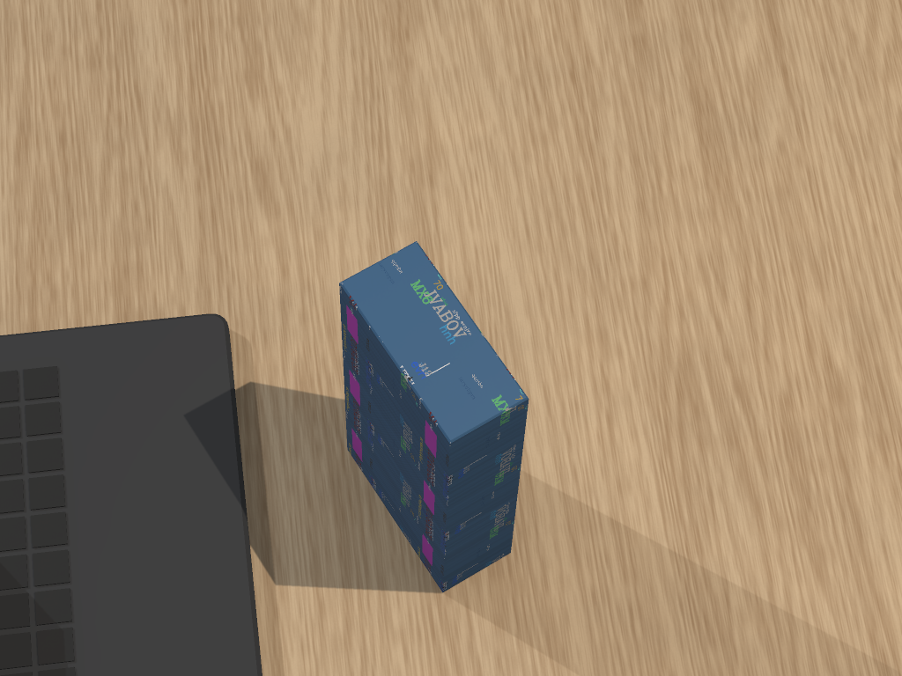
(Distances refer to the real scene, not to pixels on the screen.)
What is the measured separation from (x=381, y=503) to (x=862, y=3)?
0.384 m

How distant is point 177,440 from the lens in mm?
1099

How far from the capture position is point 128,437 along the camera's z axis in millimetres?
1099

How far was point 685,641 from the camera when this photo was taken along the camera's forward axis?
1071mm

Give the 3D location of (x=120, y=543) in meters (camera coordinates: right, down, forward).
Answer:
(-0.153, 0.095, 1.075)

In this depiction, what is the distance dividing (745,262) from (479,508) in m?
0.231

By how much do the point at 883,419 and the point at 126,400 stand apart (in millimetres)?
364

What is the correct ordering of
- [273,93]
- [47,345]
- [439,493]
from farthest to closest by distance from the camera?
[273,93] → [47,345] → [439,493]

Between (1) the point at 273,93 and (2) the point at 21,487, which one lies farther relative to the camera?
(1) the point at 273,93

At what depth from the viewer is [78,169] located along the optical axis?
1.178m

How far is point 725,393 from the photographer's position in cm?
112.9

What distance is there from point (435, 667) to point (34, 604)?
185mm

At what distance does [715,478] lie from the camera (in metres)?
1.109

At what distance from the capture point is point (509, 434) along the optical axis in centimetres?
95.8

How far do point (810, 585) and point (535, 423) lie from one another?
0.152 metres

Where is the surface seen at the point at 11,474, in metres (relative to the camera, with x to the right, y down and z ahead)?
(-0.206, 0.064, 1.089)

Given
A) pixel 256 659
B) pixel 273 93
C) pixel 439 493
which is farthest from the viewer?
pixel 273 93

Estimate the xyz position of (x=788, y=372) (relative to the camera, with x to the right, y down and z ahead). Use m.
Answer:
(0.165, 0.017, 1.135)

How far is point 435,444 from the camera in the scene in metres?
0.949

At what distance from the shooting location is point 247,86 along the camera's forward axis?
3.945ft

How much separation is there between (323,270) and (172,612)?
0.196 m

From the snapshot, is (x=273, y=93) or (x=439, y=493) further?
(x=273, y=93)
